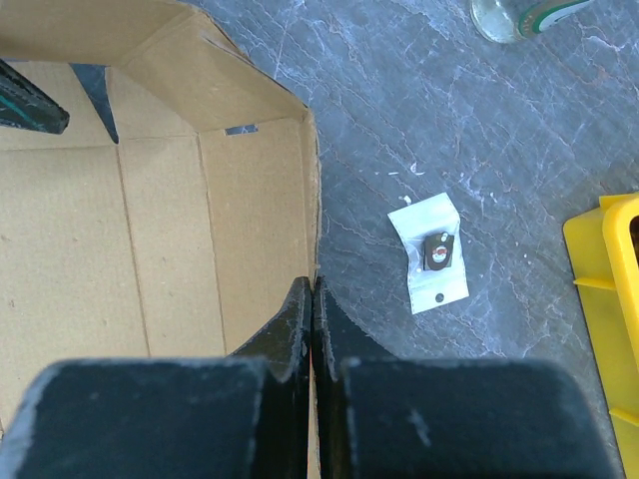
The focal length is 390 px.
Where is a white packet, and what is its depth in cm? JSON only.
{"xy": [431, 217], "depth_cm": 29.4}
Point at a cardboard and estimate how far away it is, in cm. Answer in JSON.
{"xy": [161, 243], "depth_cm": 24.6}
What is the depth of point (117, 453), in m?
0.03
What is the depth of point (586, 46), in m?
0.33
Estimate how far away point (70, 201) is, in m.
0.23
